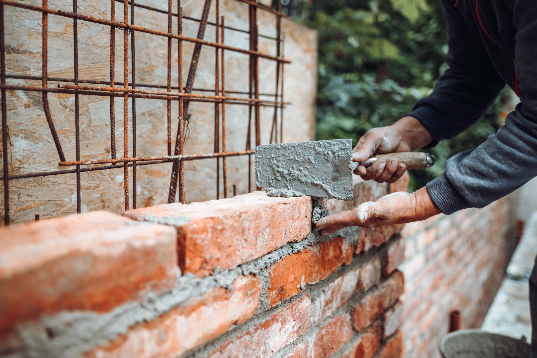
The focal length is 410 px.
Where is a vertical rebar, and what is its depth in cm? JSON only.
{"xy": [181, 113], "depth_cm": 71.6}
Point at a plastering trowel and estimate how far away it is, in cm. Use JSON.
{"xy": [318, 168], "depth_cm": 68.2}
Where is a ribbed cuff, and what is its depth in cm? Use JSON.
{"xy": [445, 195], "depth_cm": 69.1}
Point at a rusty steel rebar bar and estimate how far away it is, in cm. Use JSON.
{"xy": [223, 113], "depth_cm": 79.3}
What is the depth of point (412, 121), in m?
0.94
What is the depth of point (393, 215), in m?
0.69
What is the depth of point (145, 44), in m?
1.01
